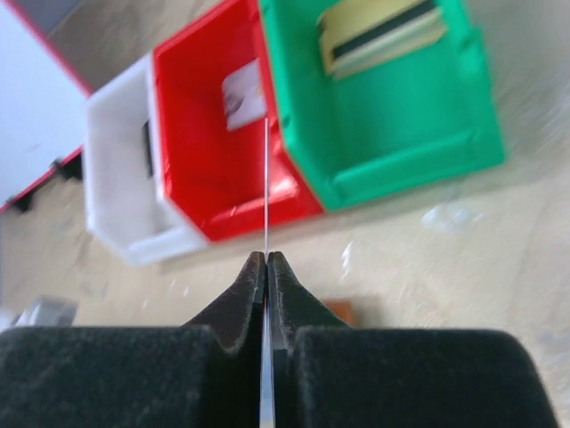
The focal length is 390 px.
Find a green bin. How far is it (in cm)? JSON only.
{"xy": [390, 129], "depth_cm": 29.3}
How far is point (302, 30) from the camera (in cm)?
30.8
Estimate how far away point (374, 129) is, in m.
0.301
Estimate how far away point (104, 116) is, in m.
0.429
